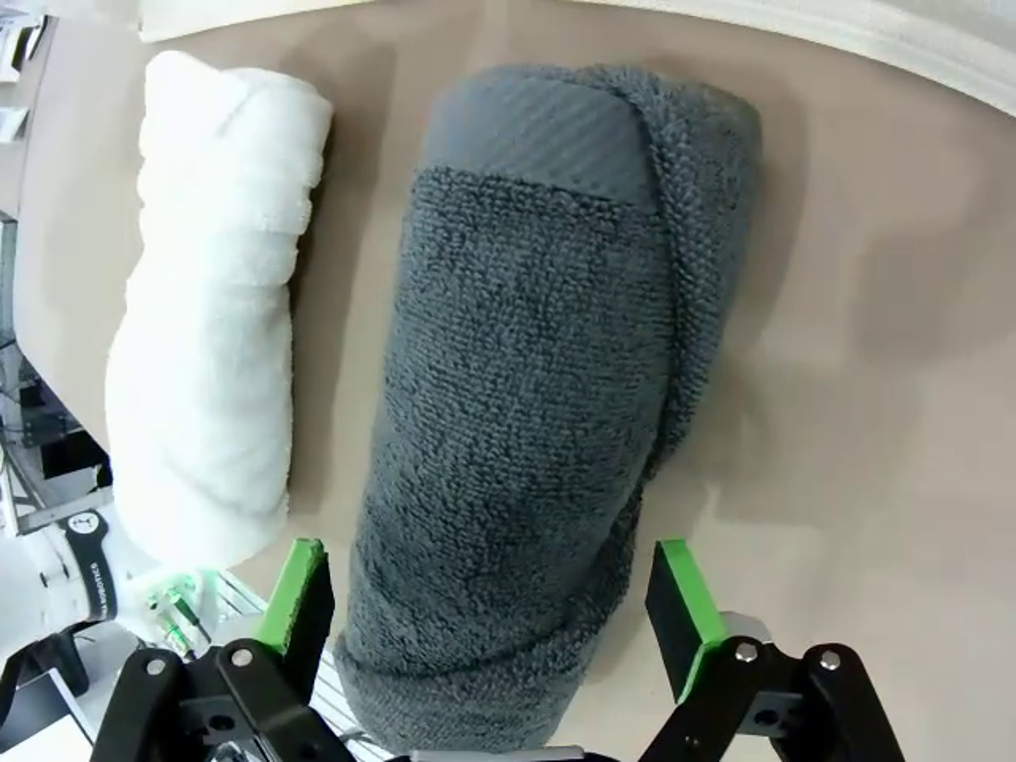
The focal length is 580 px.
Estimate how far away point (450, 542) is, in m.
0.134
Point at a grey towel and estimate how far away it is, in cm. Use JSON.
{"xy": [577, 218], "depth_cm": 10.9}
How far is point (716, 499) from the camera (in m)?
0.175
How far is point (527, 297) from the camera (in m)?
0.116
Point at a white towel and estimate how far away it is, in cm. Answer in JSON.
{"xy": [199, 373], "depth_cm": 19.2}
